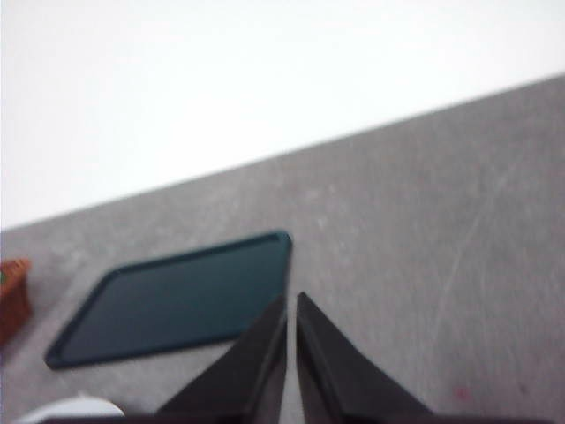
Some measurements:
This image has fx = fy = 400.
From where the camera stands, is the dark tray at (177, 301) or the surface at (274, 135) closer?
Checking the dark tray at (177, 301) against the surface at (274, 135), the one with less depth is the dark tray at (177, 301).
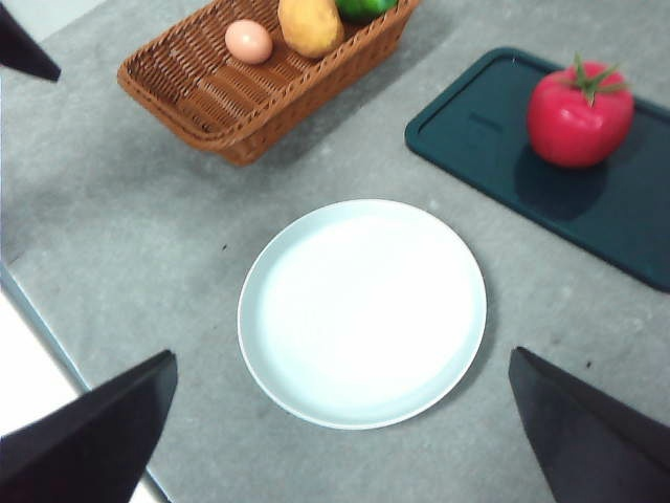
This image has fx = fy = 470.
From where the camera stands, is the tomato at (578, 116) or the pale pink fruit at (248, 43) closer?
Checking the tomato at (578, 116) against the pale pink fruit at (248, 43), the one with less depth is the tomato.
